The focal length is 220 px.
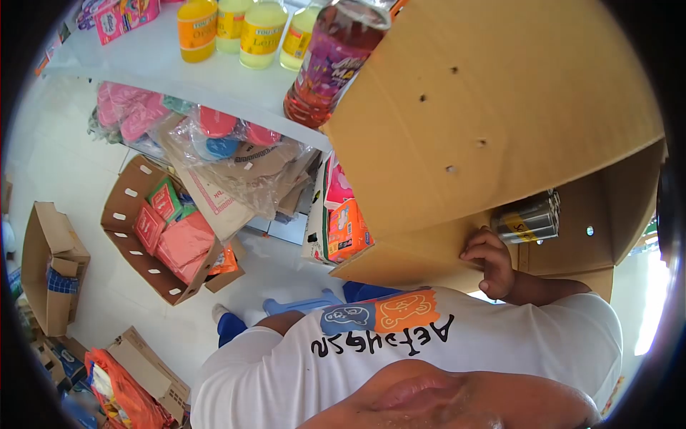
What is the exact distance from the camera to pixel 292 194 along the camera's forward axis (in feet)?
1.810

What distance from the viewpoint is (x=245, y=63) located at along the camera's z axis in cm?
21.7

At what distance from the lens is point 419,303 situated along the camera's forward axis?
0.251 meters

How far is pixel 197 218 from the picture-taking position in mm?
597

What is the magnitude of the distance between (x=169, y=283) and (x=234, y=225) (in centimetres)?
36.6

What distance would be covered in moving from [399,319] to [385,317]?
20mm

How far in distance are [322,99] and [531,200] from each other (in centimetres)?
40.2

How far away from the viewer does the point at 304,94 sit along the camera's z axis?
192 millimetres

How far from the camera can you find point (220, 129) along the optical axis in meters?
0.359

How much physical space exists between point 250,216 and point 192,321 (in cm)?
99.1

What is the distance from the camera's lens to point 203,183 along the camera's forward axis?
1.473 feet

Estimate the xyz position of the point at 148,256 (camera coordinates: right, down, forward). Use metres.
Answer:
(-0.657, 0.150, 0.526)

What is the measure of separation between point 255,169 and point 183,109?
0.271 meters

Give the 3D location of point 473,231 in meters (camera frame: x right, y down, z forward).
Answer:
(0.216, 0.030, 0.306)

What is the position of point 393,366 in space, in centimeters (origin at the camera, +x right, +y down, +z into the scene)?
(3.0, 8.6, 9.8)

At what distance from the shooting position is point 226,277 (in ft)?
2.326

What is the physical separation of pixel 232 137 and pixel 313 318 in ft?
1.171

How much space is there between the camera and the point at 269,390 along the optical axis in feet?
0.458
